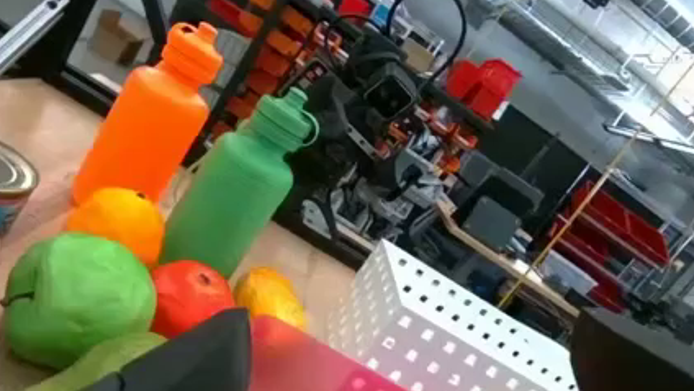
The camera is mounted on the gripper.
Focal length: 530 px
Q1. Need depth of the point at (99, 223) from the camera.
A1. ~37.2 centimeters.

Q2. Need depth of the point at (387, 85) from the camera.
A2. ~60.4 centimeters.

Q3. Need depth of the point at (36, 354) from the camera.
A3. ~28.7 centimeters.

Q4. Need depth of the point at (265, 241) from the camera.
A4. ~67.7 centimeters.

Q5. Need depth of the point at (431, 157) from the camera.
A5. ~238.0 centimeters.

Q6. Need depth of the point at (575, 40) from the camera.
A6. ~452.2 centimeters.

